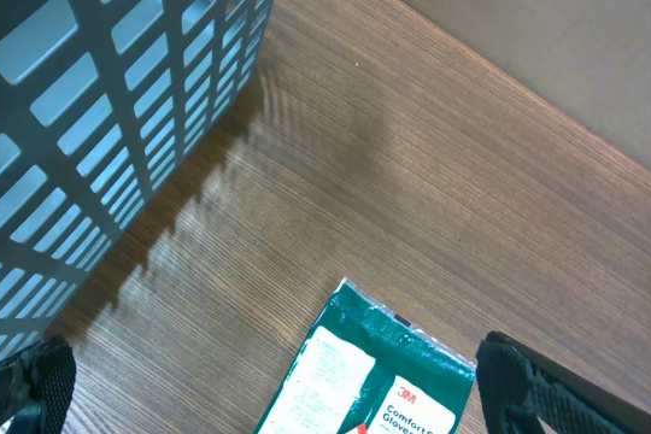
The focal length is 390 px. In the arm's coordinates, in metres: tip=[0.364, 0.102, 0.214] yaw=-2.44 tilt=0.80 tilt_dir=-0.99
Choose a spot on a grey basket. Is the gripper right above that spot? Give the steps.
Grey basket: pixel (62, 95)
Spot straight below the gripper: (239, 353)
Offset right in the picture ≈ -0.070 m
Offset up in the picture ≈ 0.080 m
Picture right, in the arm's axes = (cos(yaw), sin(yaw)) = (cos(-2.44), sin(-2.44)) = (-0.764, -0.645)
Picture up, in the arm's axes = (-sin(yaw), cos(yaw)) = (0.645, -0.764)
Move = offset right · picture right + offset up · picture up = -0.070 · (-0.764, -0.645) + 0.080 · (0.645, -0.764) = (0.105, -0.016) m
Target = tip + move = (0.364, 0.102) + (0.105, -0.016) = (0.469, 0.086) m
Distance to move = √(0.105² + (-0.016)²) = 0.106 m
Lined up (within 0.02 m)? 0.106 ≥ 0.02, so no
